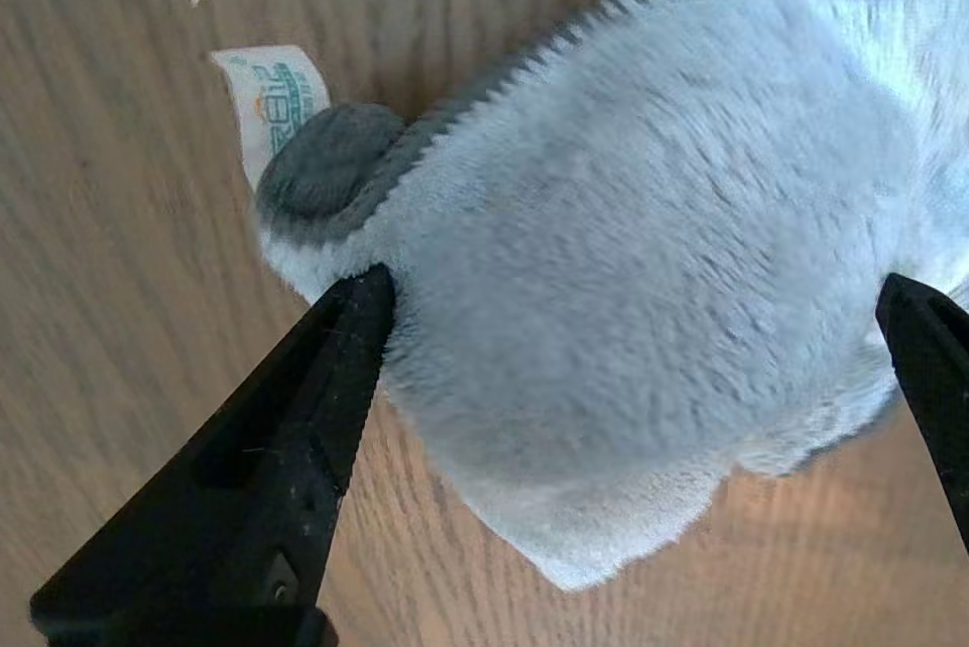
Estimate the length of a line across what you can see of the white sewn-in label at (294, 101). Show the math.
Actual size ≈ 2.0 cm
Endpoints: (238, 118), (328, 91)
Size in pixels = √((328 − 238)² + (118 − 91)²) = 94 px
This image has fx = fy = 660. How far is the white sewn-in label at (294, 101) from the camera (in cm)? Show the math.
Distance = focal length × actual size / size in pixels = 660 × 2.0 / 94 = 14.0 cm
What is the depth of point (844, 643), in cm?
24.4
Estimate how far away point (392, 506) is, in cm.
20.8
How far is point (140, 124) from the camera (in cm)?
13.9
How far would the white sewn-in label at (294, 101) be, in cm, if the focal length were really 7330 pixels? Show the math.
Distance = focal length × actual size / size in pixels = 7330 × 2.0 / 94 = 156.0 cm
